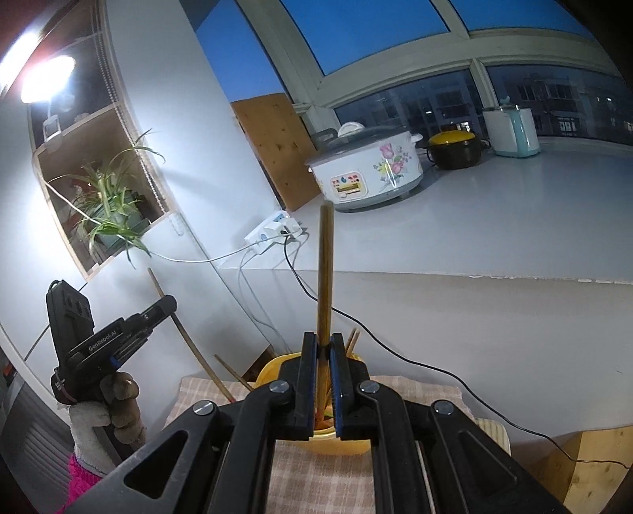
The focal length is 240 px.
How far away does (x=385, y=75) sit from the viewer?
2.201ft

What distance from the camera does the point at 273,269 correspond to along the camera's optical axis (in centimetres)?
46.6

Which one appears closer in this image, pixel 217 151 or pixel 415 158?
pixel 415 158

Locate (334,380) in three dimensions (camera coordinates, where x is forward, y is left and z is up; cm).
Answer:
(8.6, -0.6, -4.0)

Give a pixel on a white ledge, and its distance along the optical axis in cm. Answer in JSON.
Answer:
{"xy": [495, 222], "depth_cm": 28.8}

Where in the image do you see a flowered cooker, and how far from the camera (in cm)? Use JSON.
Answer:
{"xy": [368, 170], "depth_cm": 45.3}

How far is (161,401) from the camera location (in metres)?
0.508

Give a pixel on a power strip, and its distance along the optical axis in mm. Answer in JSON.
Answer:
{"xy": [273, 233], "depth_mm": 542}

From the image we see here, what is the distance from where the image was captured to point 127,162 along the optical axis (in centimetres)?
41.4

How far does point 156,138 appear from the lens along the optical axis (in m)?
0.467

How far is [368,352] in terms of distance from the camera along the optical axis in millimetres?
438

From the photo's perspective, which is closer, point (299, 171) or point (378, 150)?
point (378, 150)

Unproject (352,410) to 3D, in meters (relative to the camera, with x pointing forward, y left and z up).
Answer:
(0.072, -0.011, -0.046)

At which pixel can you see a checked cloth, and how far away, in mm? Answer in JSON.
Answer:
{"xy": [317, 475], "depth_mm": 270}

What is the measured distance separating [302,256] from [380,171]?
0.765ft

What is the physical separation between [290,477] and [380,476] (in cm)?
35.3

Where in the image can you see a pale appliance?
(510,133)

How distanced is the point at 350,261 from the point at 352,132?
33.7cm

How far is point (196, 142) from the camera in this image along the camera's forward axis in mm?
556

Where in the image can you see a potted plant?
(111, 210)

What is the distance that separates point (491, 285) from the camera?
0.719 feet

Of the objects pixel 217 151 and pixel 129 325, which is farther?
pixel 217 151

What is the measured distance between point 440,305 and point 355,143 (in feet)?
1.167
